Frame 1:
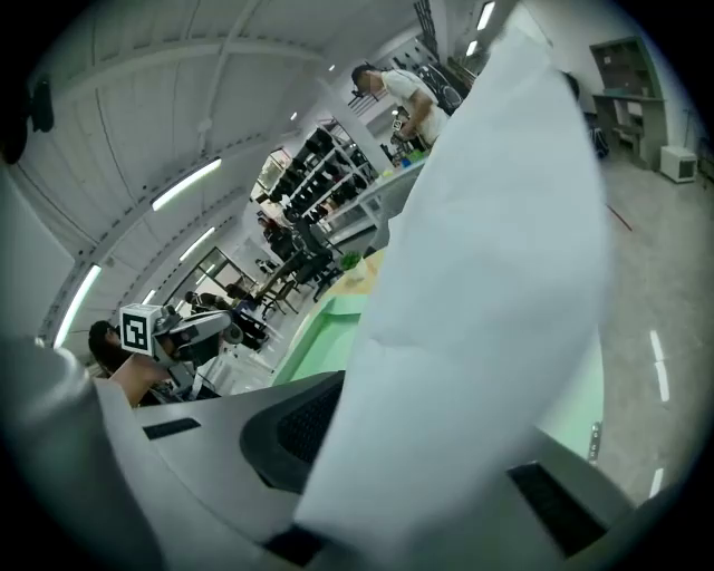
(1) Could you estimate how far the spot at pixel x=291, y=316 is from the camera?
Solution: Relative to the camera, the spot at pixel x=291, y=316 sits at a depth of 2.68 meters.
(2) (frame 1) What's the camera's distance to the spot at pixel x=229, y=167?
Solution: Relative to the camera, the spot at pixel x=229, y=167 sits at a depth of 2.47 meters.
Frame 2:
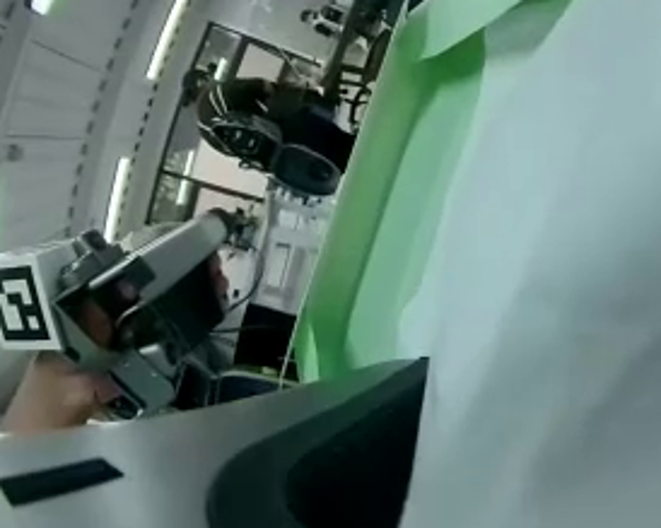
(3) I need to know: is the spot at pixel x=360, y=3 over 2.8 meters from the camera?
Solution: no
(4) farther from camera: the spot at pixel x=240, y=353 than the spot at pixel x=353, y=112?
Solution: no
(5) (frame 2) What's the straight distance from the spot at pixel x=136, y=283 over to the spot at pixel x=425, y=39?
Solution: distance from the spot at pixel x=136, y=283 to the spot at pixel x=425, y=39 is roughly 0.27 meters
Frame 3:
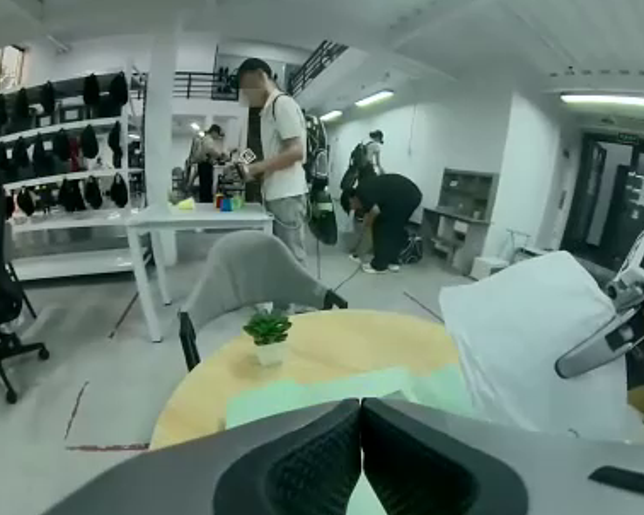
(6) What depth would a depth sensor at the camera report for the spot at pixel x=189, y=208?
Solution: The spot at pixel x=189, y=208 lies at roughly 1.52 meters from the camera.
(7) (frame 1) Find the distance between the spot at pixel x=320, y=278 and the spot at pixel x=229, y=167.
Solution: The estimated distance from the spot at pixel x=229, y=167 to the spot at pixel x=320, y=278 is 3.02 meters.
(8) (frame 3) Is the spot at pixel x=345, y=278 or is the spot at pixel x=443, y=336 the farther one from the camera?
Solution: Ranking the spot at pixel x=345, y=278 and the spot at pixel x=443, y=336 by depth, the farther comes out as the spot at pixel x=345, y=278.
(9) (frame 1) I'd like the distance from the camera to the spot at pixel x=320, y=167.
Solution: From the lens, the spot at pixel x=320, y=167 is about 2.24 meters away.
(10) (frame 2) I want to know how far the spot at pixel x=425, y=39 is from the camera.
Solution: The distance from the camera to the spot at pixel x=425, y=39 comes out to 0.23 meters.
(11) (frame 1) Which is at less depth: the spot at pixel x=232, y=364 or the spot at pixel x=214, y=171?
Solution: Comparing how far the spot at pixel x=232, y=364 and the spot at pixel x=214, y=171 are from the camera, the nearer is the spot at pixel x=232, y=364.
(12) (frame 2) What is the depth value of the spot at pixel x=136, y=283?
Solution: The distance between the lens and the spot at pixel x=136, y=283 is 0.26 meters.
